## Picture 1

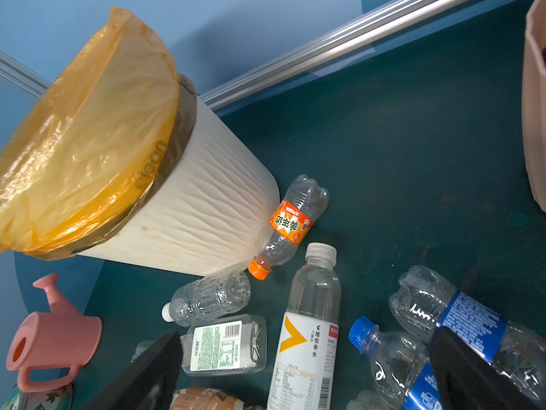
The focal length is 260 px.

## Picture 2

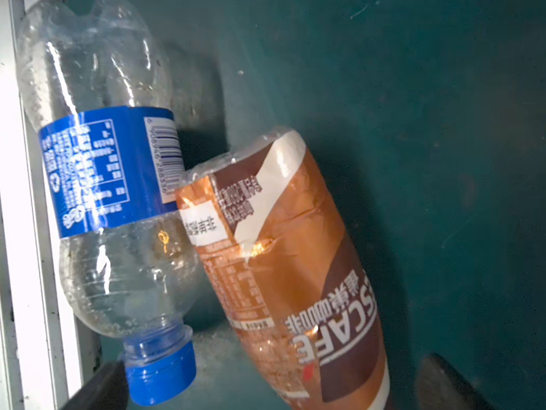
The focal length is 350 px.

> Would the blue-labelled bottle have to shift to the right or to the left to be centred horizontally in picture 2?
right
